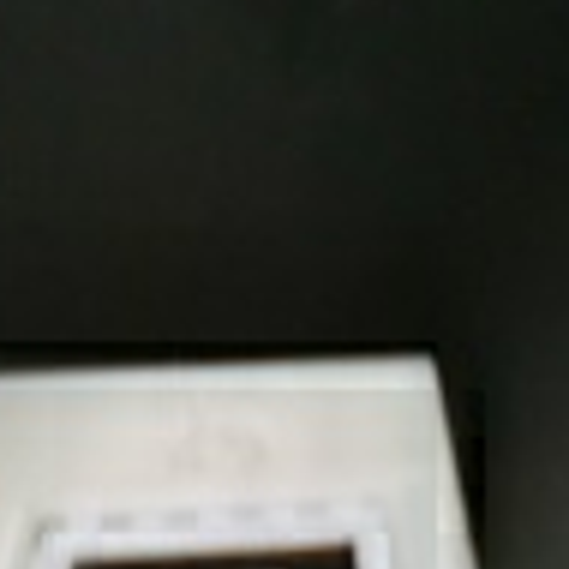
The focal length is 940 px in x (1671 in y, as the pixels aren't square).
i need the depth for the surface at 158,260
9.2 centimetres or so.
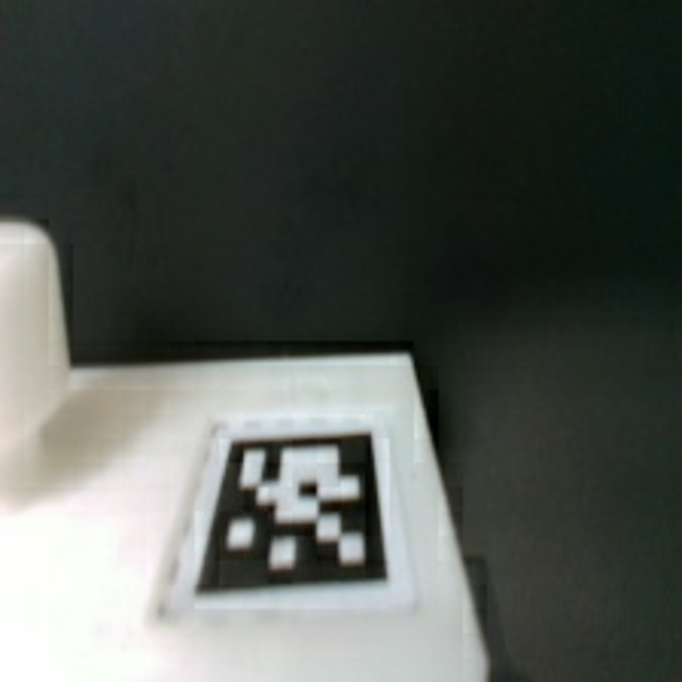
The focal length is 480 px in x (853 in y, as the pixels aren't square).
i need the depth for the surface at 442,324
8.6 centimetres or so.
